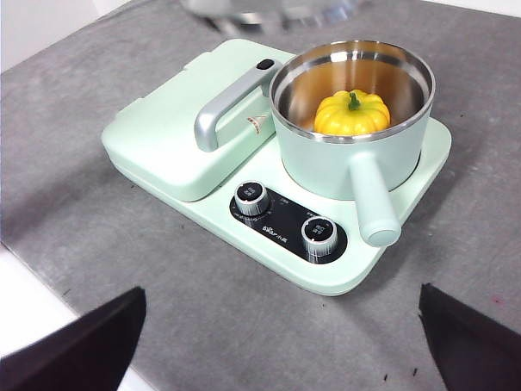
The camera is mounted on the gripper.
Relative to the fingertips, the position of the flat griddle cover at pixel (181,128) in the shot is higher.
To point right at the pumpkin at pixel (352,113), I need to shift 0.072 metres to the right and 0.016 metres up.
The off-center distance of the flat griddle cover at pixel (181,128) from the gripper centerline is 0.116 metres to the left.
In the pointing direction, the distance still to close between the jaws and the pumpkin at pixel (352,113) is 0.302 metres.
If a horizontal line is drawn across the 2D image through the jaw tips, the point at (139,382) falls below it.
